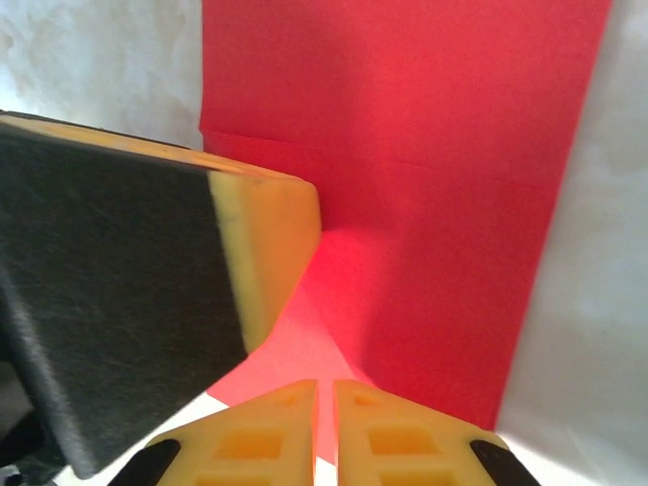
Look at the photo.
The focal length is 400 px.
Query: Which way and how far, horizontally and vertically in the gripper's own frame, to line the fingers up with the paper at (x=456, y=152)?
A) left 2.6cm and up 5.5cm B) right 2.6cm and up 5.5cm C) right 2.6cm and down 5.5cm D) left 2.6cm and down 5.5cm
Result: B) right 2.6cm and up 5.5cm
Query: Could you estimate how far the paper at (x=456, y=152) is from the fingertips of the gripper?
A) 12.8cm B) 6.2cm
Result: B) 6.2cm
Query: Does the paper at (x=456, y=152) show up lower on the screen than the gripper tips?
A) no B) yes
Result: A) no
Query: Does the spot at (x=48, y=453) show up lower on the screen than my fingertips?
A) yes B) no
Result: A) yes
